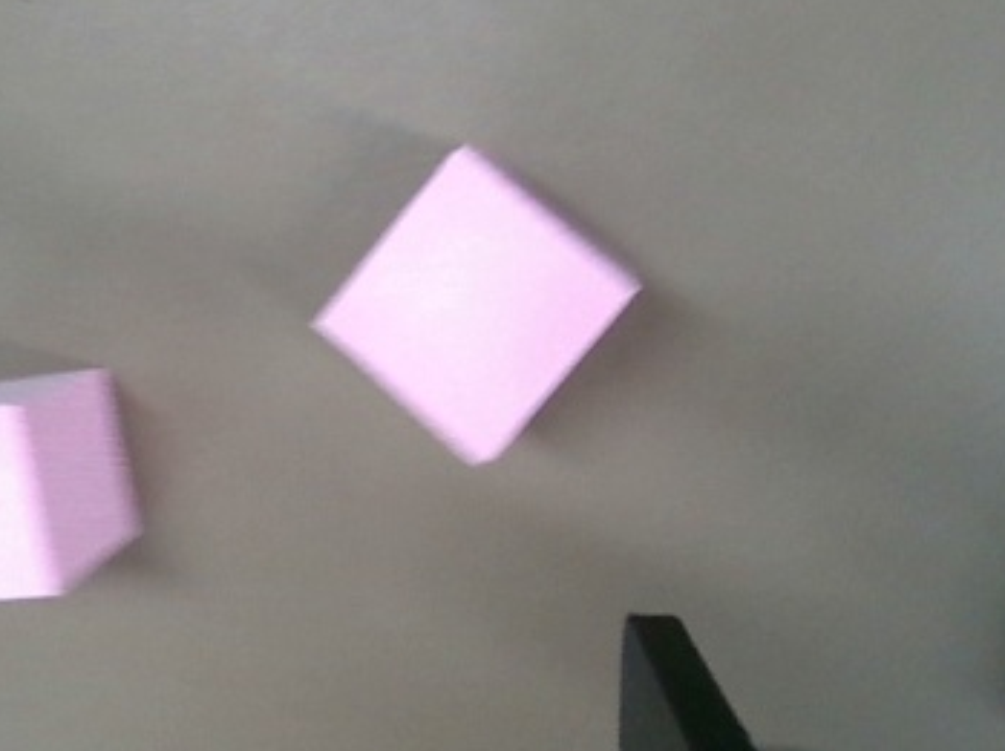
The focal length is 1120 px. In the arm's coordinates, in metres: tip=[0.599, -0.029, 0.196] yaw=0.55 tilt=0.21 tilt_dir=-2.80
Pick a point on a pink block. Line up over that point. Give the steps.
Pink block: pixel (482, 300)
Where the gripper would land: (454, 418)
Offset right in the image ≈ 0.016 m
Offset up in the image ≈ 0.044 m
Image right, in the arm's axes = (cos(yaw), sin(yaw)) = (cos(0.55), sin(0.55)) = (0.853, 0.523)
Image up, in the arm's axes = (-sin(yaw), cos(yaw)) = (-0.523, 0.853)
Move = offset right × image right + offset up × image up = 0.016 × (0.853, 0.523) + 0.044 × (-0.523, 0.853) = (-0.009, 0.046) m
Goal = tip + move = (0.599, -0.029) + (-0.009, 0.046) = (0.590, 0.017) m
Distance to move = √((-0.009)² + 0.046²) = 0.047 m
Lined up already (within 0.02 m)? 0.047 ≥ 0.02, so no
